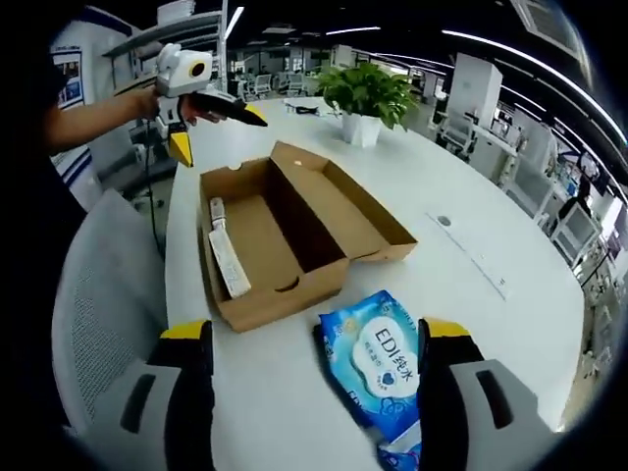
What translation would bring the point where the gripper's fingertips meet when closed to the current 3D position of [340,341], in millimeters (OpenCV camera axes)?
(18, 71, 86)

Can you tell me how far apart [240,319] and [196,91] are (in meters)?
0.325

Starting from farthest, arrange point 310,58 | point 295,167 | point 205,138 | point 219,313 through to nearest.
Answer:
point 310,58 > point 205,138 > point 295,167 > point 219,313

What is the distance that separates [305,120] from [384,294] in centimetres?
96.3

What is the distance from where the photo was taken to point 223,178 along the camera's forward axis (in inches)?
15.17

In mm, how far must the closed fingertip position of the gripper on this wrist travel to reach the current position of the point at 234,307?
116

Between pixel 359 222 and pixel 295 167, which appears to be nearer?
pixel 359 222

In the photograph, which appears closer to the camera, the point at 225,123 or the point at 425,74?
the point at 225,123

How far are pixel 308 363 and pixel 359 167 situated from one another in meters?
0.534

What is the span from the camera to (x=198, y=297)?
27.3 cm

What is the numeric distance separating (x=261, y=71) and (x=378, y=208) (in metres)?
6.726

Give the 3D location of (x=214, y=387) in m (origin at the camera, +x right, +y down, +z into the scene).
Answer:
(-0.127, 0.196, 0.184)

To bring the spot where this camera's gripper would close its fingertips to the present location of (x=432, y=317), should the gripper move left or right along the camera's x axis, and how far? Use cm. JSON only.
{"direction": "right", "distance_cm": 17.4}

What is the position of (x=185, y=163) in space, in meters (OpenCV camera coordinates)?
(-0.142, -0.076, 0.187)

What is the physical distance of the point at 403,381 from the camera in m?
0.175

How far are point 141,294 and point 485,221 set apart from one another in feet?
2.720

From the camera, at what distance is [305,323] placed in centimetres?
26.3

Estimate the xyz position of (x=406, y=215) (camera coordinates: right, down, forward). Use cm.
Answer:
(21.0, -3.8, 44.2)

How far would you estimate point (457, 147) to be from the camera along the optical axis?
2361mm

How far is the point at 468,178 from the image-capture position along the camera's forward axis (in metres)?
0.651

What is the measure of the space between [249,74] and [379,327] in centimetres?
675.4

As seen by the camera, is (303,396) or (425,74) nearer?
(303,396)

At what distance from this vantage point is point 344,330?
22.3cm

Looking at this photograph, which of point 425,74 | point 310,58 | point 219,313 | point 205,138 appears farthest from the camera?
point 310,58

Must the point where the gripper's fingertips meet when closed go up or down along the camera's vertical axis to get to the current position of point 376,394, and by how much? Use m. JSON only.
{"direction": "down", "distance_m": 0.123}

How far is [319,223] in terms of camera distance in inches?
10.96

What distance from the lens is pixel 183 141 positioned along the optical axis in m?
0.184
